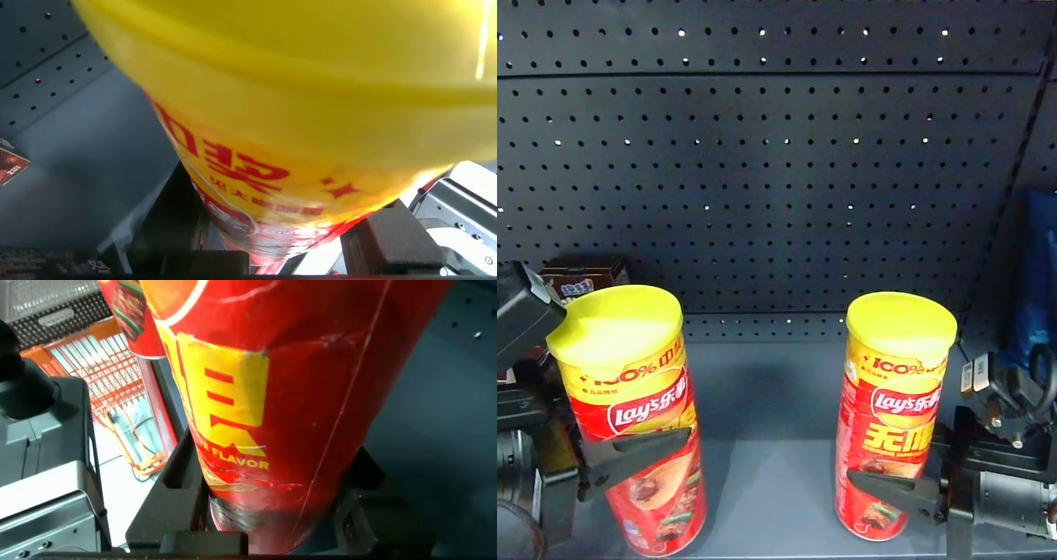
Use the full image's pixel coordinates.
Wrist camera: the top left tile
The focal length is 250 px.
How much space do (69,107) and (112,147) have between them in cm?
7.9

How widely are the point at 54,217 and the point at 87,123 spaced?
10.6 centimetres

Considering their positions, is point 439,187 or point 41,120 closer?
point 41,120

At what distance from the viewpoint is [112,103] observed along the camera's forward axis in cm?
30.8

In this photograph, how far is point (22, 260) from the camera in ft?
0.468

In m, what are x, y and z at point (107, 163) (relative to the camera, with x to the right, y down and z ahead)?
(-0.152, 0.024, 0.277)

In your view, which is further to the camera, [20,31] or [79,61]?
[79,61]

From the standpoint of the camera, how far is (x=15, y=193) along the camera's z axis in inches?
10.18

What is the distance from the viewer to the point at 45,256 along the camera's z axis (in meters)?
0.164

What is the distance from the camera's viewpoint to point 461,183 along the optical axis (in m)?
0.397

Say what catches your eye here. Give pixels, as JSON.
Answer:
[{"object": "snap-on lid", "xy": [311, 63]}]

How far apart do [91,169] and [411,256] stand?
0.297 meters

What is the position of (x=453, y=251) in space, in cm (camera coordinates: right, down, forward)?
(29.8, 15.9, 36.5)

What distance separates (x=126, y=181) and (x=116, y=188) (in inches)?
0.45

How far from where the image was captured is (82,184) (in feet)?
0.871

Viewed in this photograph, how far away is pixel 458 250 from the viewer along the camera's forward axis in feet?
1.204

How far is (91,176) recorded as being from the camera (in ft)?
0.886
